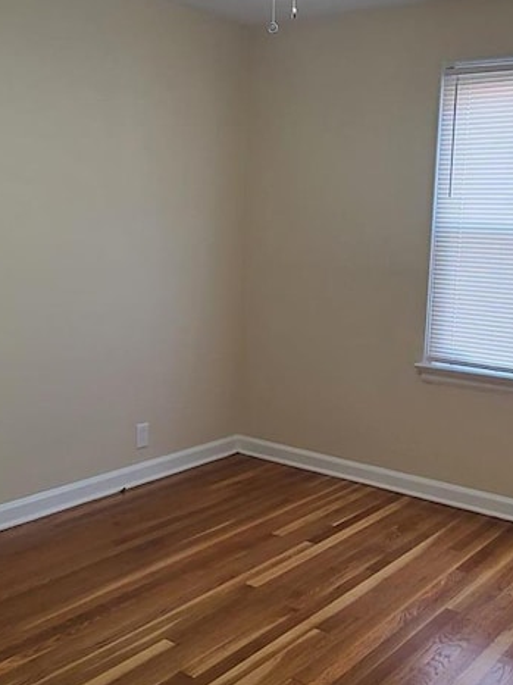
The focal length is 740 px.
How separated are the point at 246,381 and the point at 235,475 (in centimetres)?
68

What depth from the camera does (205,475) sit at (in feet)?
14.4

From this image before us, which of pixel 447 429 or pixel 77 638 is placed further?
pixel 447 429

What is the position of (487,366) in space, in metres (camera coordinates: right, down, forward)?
(1.20, 0.13, 3.76)

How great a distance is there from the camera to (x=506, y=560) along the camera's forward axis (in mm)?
3238

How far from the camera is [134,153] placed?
3.98 meters

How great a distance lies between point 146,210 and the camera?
4075 mm

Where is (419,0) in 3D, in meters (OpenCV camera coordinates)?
(0.82, -1.71, 3.74)

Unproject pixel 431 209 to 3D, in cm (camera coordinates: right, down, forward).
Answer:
(92, -70, 387)

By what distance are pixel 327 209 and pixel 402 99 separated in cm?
73

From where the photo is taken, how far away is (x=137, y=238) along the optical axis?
4.05 m

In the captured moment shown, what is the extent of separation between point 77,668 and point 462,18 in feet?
11.0

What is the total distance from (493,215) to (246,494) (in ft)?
6.47

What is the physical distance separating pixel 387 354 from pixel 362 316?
27 cm

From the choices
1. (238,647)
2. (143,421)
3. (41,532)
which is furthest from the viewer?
(143,421)

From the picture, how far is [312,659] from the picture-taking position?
246 centimetres

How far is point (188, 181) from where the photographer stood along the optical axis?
4293mm

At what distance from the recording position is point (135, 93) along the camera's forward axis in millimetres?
3937

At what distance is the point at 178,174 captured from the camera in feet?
13.9

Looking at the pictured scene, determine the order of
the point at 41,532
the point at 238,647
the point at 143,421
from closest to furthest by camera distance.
the point at 238,647
the point at 41,532
the point at 143,421

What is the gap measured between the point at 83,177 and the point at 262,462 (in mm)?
2015

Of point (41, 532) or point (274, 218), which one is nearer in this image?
point (41, 532)

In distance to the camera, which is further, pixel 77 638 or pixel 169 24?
pixel 169 24
